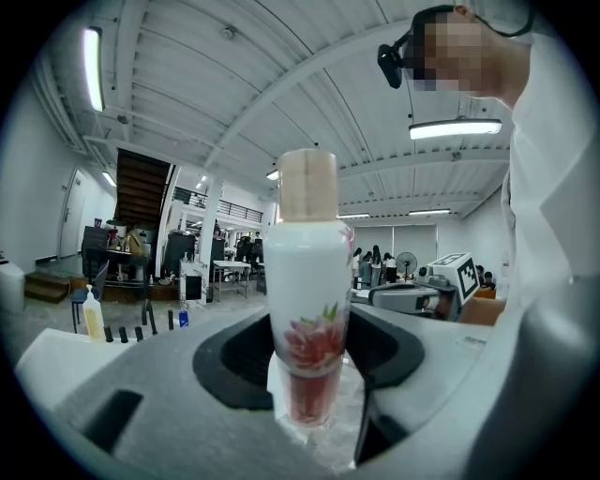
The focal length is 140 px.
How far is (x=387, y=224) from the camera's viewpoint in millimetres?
5092

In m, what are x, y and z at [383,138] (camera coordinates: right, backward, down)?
(1.182, -1.639, -1.465)

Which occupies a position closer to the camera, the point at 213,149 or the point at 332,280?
the point at 332,280

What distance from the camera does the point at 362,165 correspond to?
2348 millimetres

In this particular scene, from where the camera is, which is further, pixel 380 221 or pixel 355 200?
pixel 380 221

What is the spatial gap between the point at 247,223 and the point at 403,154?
6790mm

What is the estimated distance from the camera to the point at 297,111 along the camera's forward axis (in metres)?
1.420

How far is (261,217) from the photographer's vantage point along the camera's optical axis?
703.4cm

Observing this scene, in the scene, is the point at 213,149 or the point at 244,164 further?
the point at 244,164

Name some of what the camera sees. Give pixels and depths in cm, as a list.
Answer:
- beige cap (307,187): 6.1 cm

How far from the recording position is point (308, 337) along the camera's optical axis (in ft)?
0.198

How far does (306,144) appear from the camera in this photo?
2.069m

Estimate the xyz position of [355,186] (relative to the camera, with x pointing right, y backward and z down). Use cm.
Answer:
(132.4, -328.7, -131.3)

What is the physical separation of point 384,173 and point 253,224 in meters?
6.101

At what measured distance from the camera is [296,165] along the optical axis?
0.199 feet

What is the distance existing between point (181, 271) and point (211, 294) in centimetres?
90.3

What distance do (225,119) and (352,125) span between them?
5.809ft

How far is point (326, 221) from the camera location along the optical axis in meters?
0.063
